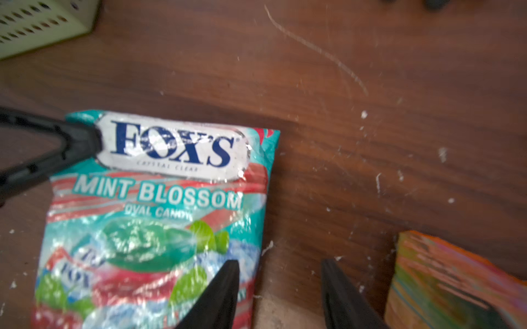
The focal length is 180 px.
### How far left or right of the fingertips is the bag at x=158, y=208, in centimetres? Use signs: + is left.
7.0

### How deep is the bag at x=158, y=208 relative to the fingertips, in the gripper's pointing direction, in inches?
1.0

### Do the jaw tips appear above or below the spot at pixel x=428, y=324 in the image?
above

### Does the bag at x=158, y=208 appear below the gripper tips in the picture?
no

